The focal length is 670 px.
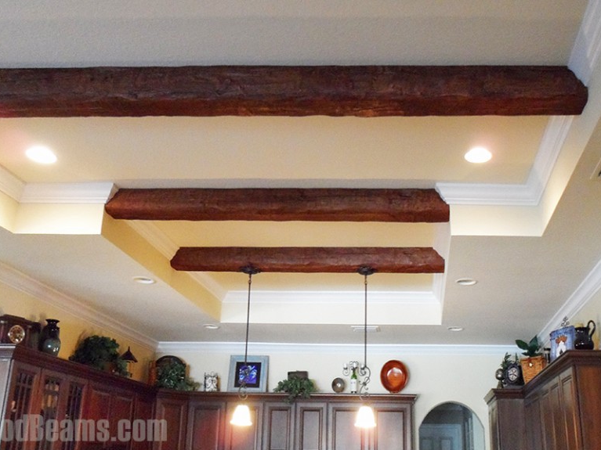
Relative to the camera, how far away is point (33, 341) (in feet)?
15.4

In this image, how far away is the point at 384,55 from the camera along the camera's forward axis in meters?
2.69

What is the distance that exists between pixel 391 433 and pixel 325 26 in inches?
198

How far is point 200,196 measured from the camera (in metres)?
4.01

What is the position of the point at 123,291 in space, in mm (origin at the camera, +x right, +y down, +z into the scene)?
(-1393, 524, 5242)

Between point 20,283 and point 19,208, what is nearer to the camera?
point 19,208

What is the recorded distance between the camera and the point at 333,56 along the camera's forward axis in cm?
270

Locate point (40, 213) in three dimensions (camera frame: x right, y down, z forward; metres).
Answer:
(-1.58, -0.07, 4.03)

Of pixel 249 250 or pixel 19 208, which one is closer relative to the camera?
pixel 19 208

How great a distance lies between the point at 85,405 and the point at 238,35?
3746mm

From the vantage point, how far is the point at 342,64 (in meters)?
2.75

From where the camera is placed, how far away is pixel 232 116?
9.91 feet

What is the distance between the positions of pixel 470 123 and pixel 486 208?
797 mm

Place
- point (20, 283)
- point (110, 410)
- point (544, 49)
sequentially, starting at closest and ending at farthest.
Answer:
1. point (544, 49)
2. point (20, 283)
3. point (110, 410)

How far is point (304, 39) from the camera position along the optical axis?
2591 millimetres

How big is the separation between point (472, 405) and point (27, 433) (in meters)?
4.28

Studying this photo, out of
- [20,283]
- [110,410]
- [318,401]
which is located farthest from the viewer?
[318,401]

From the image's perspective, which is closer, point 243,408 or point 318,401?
point 243,408

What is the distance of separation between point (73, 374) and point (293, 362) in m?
2.70

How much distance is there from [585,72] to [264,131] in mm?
1430

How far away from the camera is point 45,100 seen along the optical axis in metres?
2.78

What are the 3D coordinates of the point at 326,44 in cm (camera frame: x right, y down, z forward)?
(10, -70, 262)

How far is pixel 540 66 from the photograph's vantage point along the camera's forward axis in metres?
2.72
